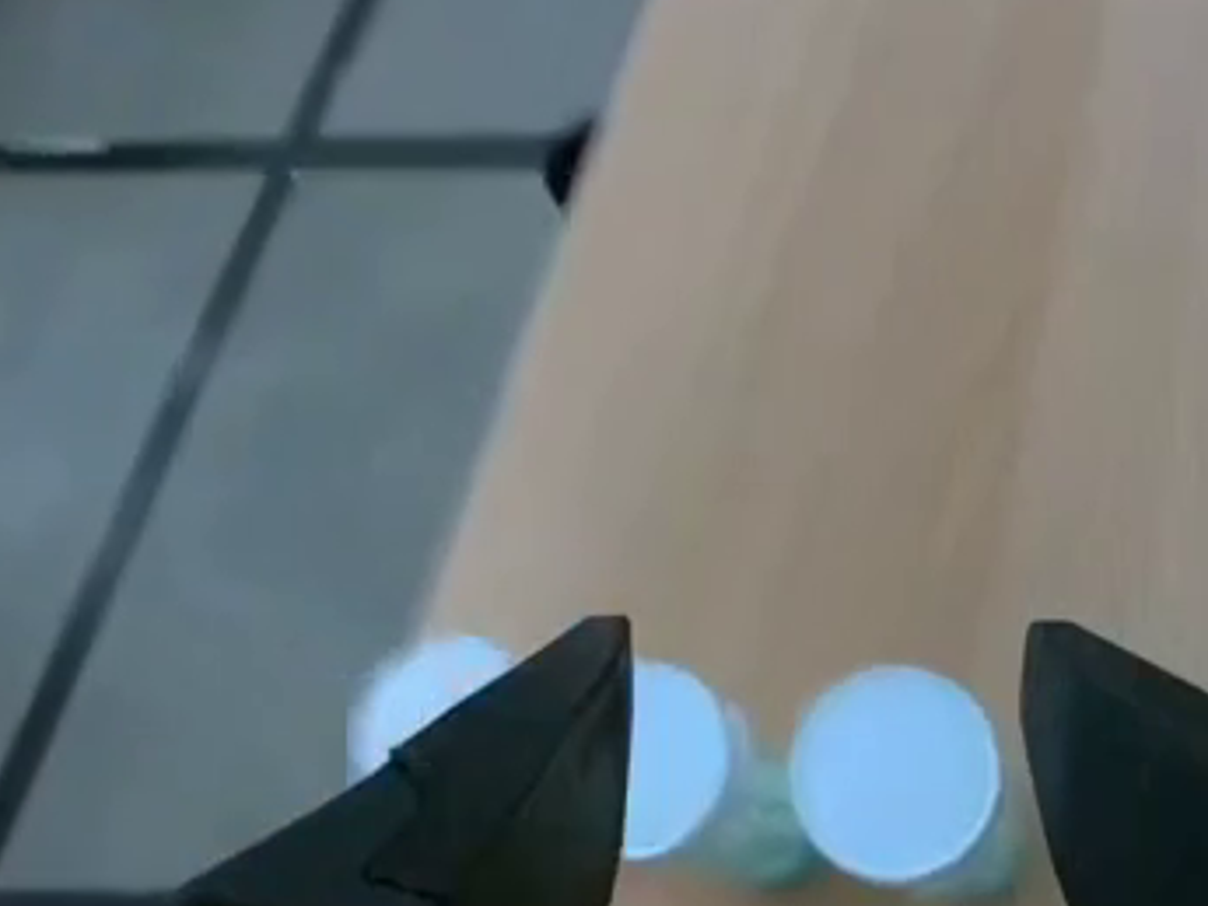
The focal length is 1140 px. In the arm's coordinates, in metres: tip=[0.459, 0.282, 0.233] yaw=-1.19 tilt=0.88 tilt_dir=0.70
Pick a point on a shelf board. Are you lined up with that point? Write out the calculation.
Shelf board: at (1125, 257)
Spot straight below the gripper: (915, 739)
Error right in the picture: about 0.034 m
Error up in the picture: about 0.101 m
Picture right, in the arm's axes = (cos(yaw), sin(yaw)) = (cos(-1.19), sin(-1.19)) = (0.372, -0.928)
Picture up, in the arm's axes = (-sin(yaw), cos(yaw)) = (0.928, 0.372)
Move = error right * picture right + error up * picture up = 0.034 * (0.372, -0.928) + 0.101 * (0.928, 0.372) = (0.106, 0.006) m
New position = tip + move = (0.459, 0.282) + (0.106, 0.006) = (0.565, 0.288) m
Distance to move = sqrt(0.106^2 + 0.006^2) = 0.106 m
Lined up (within 0.02 m)? 0.106 >= 0.02, so no
